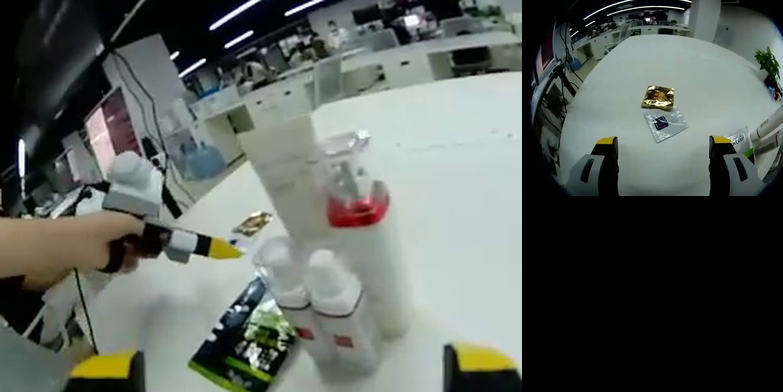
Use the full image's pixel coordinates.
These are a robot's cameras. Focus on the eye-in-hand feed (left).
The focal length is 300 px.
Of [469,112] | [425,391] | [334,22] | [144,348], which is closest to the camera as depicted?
[425,391]

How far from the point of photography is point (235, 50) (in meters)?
5.417

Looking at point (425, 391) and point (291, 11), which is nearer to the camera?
point (425, 391)

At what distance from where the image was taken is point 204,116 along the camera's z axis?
12.216 ft

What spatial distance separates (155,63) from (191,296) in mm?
4979

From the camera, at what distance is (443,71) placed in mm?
2152

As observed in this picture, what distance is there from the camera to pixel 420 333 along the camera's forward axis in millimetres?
200

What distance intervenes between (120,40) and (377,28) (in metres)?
4.208

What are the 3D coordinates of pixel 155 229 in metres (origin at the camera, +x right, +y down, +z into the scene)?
(-0.128, 0.039, 0.346)

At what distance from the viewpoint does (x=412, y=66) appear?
1909 mm

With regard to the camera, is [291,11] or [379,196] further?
[291,11]

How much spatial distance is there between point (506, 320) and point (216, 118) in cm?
391.1

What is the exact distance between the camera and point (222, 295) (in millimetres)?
377

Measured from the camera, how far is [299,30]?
16.377 ft

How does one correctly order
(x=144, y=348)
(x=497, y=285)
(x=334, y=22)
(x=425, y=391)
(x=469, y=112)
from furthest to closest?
(x=334, y=22), (x=469, y=112), (x=144, y=348), (x=497, y=285), (x=425, y=391)

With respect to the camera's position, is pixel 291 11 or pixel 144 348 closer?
pixel 144 348

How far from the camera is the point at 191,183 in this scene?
391.0cm

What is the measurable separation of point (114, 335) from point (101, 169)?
2.142 ft

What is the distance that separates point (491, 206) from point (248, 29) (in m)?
5.982

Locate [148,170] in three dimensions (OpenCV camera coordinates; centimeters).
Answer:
(-14.1, -3.3, 35.6)

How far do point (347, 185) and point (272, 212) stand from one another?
0.353 metres

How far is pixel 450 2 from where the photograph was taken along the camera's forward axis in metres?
2.658

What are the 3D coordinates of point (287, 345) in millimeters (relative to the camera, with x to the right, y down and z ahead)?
(23, 139, 254)
